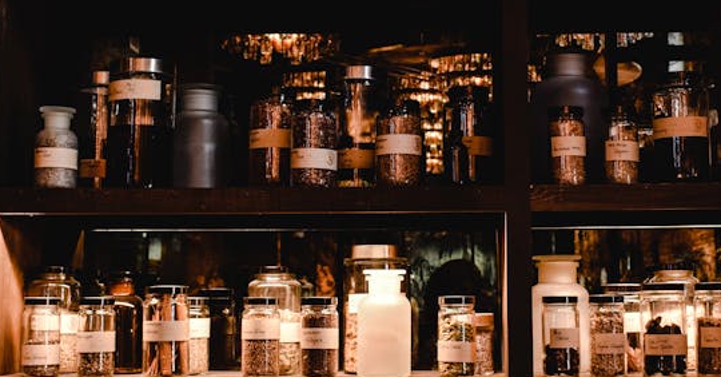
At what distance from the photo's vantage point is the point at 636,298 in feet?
6.48

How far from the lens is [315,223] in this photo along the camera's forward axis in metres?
2.31

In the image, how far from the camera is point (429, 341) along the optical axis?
7.54 feet

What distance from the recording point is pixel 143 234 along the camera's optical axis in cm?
238

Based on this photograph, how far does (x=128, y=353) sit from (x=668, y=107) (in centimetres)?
111

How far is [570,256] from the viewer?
2.21 metres

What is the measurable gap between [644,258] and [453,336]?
596mm

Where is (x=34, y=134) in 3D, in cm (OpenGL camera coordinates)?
(-64, 11, -220)

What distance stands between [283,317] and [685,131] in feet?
2.66

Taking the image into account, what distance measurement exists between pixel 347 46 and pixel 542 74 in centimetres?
45

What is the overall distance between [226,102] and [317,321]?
1.80 ft

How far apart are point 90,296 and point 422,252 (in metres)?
0.67

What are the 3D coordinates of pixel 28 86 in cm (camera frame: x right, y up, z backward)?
(-65, 20, -219)

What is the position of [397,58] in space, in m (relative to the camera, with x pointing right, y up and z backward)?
(0.08, 0.29, -2.41)

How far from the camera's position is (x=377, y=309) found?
1967 mm

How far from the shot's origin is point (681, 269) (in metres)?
2.07

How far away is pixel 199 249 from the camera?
2.38 meters

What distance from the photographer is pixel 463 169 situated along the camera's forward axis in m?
2.08
